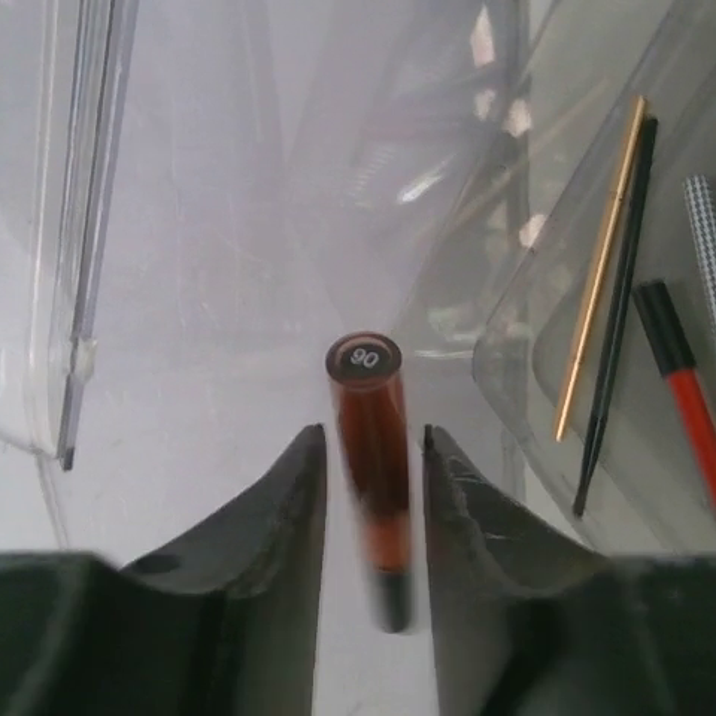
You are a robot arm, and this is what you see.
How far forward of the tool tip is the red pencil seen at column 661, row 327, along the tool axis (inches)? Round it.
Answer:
3 in
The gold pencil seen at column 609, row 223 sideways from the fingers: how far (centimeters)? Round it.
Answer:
Right by 10 cm
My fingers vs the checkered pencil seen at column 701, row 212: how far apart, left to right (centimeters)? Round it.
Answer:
Right by 12 cm
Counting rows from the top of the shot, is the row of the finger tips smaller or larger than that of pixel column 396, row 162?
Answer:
Larger
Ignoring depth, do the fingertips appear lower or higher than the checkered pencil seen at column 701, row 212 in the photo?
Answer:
Lower
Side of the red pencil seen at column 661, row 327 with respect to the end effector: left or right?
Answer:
Right
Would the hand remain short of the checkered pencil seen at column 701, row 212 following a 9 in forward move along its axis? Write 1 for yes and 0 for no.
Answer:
0
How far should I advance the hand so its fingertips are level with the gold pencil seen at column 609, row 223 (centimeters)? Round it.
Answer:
14 cm
